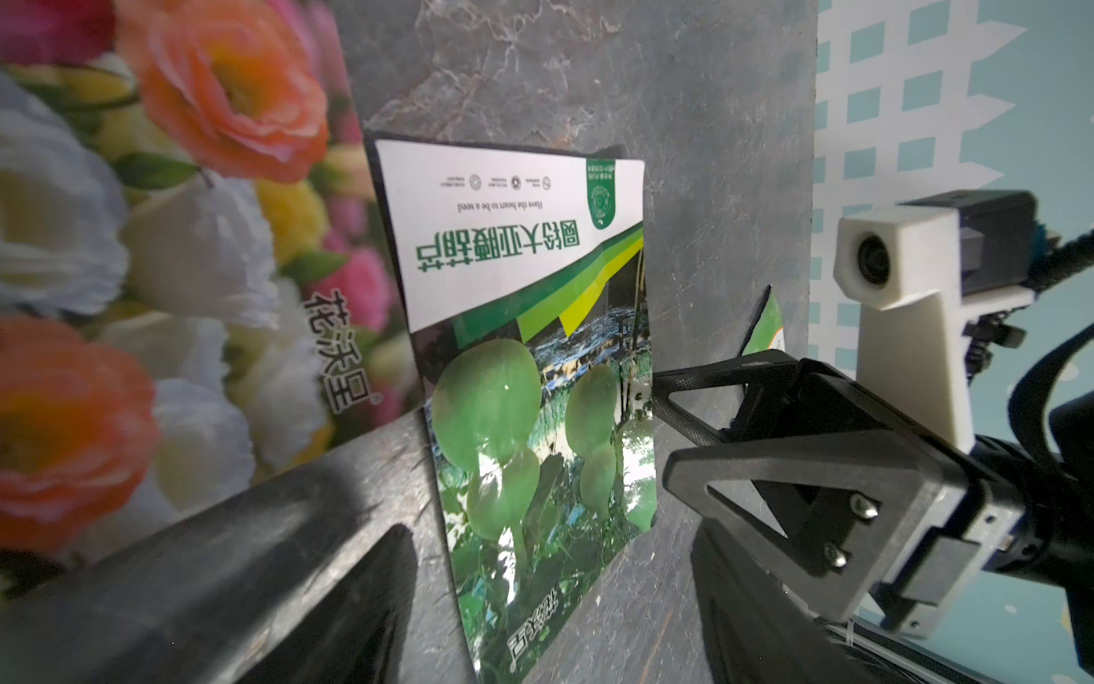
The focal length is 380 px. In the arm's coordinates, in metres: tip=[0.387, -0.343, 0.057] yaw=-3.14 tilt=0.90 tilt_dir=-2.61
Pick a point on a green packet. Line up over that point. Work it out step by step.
Green packet: at (514, 229)
Where the gripper would land: (459, 496)
Offset right in the image: about 0.021 m
Offset up in the image: about 0.081 m
Image right, in the arm's axes = (cos(yaw), sin(yaw)) = (cos(-3.14), sin(-3.14)) = (-1.000, -0.002)
Image up, in the arm's axes = (-sin(yaw), cos(yaw)) = (0.002, -1.000)
Move = offset right * image right + offset up * image up = 0.021 * (-1.000, -0.002) + 0.081 * (0.002, -1.000) = (-0.021, -0.081) m
New position = tip + move = (0.387, -0.343) + (-0.021, -0.081) = (0.366, -0.424) m
Distance to move = sqrt((-0.021)^2 + (-0.081)^2) = 0.084 m
Lined up before moving (within 0.02 m)? 0.084 >= 0.02, so no
